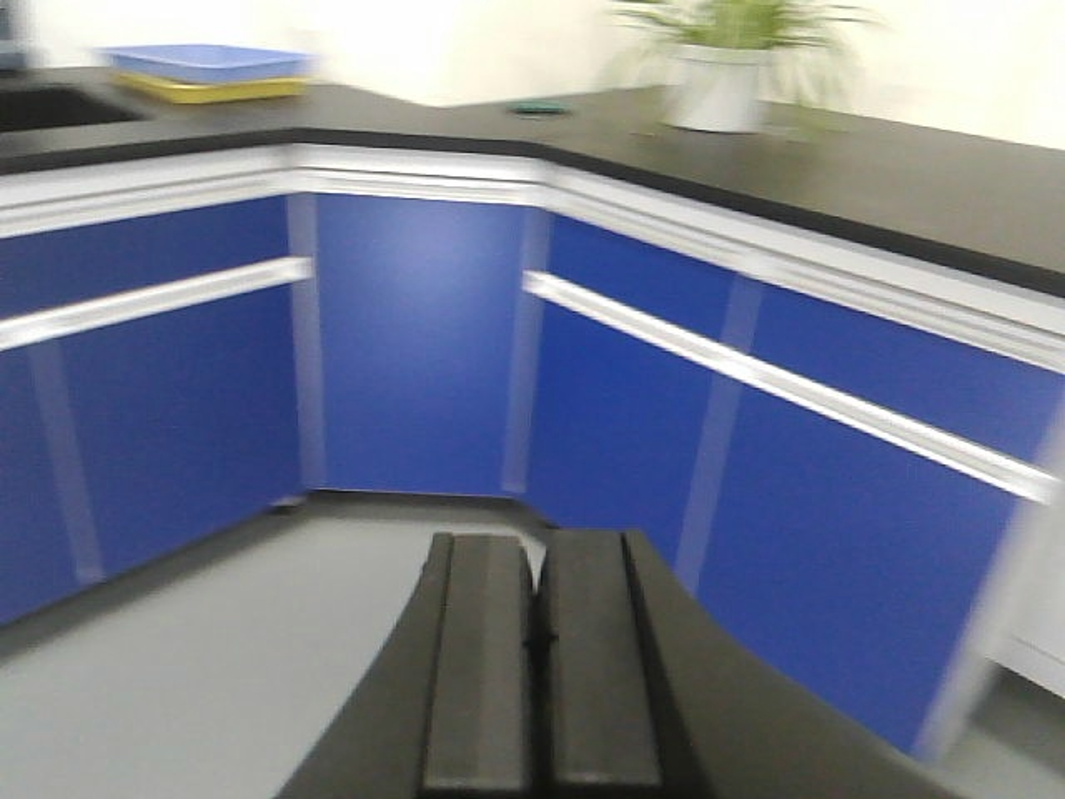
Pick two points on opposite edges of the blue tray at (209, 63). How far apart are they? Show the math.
Physical size: about 33.7 cm
Endpoints: (112, 63), (308, 63)
Size in the image = 308 - 112 = 196 px
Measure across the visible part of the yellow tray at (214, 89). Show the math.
Physical size: about 28.6 cm
Endpoints: (130, 87), (299, 92)
Size in the image = sqrt((299 - 130)^2 + (92 - 87)^2) = 169 px
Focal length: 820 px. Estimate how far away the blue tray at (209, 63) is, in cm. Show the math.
Depth = focal length * physical size / size in the image = 820 * 33.7 / 196 = 141.0 cm
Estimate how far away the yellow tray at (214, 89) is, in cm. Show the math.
Depth = focal length * physical size / size in the image = 820 * 28.6 / 169 = 138.8 cm
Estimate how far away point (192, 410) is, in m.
1.320
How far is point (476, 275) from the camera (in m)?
1.361
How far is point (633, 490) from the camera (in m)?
1.344
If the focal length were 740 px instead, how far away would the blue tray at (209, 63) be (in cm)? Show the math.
Depth = focal length * physical size / size in the image = 740 * 33.7 / 196 = 127.2 cm
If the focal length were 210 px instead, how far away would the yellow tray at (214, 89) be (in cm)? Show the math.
Depth = focal length * physical size / size in the image = 210 * 28.6 / 169 = 35.5 cm
